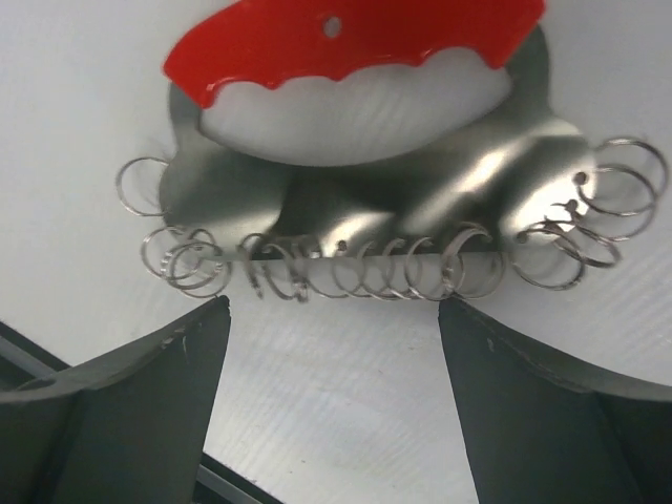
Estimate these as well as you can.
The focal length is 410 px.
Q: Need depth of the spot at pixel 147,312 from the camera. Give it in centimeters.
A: 18.3 cm.
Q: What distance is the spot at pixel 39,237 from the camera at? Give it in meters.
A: 0.181 m.
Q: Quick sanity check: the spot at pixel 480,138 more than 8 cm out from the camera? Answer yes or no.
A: Yes.
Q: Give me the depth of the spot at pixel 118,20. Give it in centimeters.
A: 13.7 cm.
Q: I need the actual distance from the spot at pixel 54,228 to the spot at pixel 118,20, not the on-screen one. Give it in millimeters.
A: 92 mm.
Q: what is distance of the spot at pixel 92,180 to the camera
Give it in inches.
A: 6.4 in.
